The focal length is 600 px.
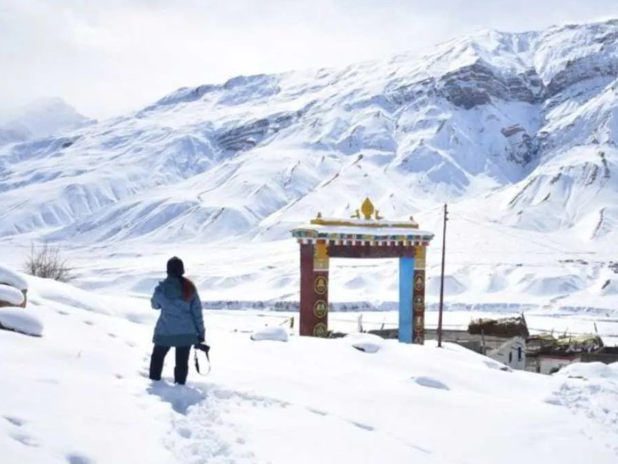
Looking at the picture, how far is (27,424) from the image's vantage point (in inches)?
185

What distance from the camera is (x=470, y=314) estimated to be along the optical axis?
191 ft

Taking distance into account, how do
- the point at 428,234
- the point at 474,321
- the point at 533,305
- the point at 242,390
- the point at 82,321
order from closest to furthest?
1. the point at 242,390
2. the point at 82,321
3. the point at 428,234
4. the point at 474,321
5. the point at 533,305

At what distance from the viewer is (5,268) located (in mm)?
9181

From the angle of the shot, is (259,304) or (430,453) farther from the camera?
(259,304)

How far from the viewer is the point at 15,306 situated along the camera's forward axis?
27.1 feet

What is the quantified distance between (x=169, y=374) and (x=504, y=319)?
94.2 feet

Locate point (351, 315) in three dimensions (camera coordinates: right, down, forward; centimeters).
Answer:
(417, 817, 5822)

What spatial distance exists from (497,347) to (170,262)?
22141mm

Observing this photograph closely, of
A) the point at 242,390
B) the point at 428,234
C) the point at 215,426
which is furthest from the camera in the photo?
the point at 428,234

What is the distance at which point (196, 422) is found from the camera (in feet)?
19.2

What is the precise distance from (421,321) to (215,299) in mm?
51331

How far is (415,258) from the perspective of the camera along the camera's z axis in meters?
21.1

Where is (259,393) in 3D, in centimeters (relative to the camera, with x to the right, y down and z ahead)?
(-59, 193, 719)

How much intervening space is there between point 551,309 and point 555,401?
186 ft

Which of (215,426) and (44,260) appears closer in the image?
(215,426)

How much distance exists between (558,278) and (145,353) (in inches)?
2764

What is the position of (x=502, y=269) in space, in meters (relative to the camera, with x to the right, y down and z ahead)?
(25.12, 4.91, 76.61)

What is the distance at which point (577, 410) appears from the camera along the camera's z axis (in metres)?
8.69

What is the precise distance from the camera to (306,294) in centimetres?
2000

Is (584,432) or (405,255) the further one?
(405,255)

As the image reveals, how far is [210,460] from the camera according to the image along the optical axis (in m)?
4.83

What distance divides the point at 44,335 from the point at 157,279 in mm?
72200
